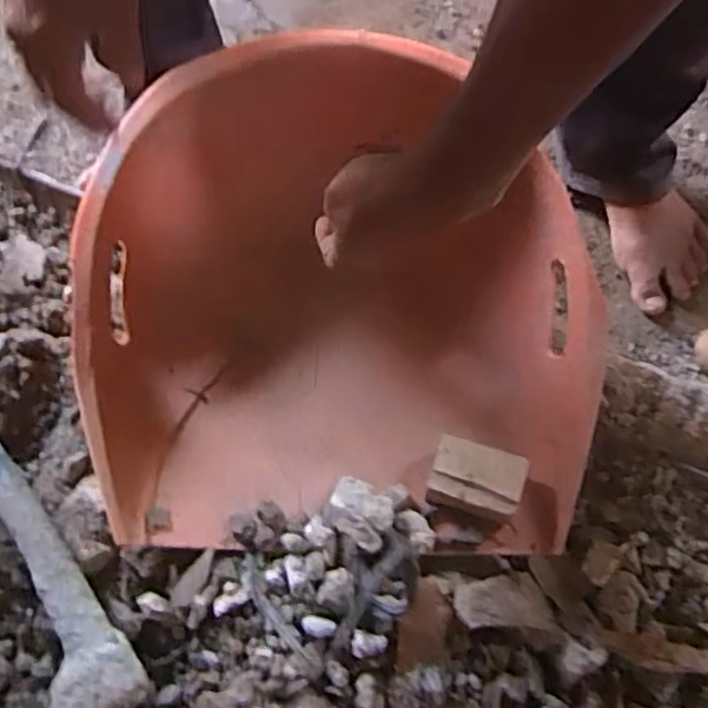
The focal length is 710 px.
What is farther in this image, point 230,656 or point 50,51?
point 230,656

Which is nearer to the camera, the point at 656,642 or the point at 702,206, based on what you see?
the point at 656,642

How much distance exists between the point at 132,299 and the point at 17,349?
122 millimetres

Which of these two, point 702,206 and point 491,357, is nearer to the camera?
point 491,357

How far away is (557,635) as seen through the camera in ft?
1.959

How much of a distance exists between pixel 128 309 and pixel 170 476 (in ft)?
0.485

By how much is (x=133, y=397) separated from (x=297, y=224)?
24.8 cm

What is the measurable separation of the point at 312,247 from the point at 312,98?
0.497 feet

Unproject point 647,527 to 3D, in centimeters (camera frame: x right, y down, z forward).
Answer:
(27.6, 16.3, 67.5)

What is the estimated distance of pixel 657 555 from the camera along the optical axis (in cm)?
67.0

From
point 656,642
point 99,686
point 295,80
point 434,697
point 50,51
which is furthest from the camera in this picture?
point 295,80

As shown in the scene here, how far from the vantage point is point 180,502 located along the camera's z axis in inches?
22.54

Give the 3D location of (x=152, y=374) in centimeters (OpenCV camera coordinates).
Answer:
(-17.2, 1.7, 60.5)

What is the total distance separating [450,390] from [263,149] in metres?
0.301

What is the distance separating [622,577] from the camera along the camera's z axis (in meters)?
0.646

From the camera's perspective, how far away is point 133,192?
0.628 meters

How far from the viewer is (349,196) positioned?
1.431 ft

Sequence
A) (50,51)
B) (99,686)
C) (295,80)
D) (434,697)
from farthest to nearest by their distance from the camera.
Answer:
1. (295,80)
2. (434,697)
3. (99,686)
4. (50,51)

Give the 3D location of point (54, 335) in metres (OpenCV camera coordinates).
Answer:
(-0.284, -0.018, 0.671)

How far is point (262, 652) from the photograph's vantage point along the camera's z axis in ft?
1.715

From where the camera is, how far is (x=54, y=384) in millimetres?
640

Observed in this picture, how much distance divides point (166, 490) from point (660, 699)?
1.488ft

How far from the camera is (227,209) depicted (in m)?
0.690
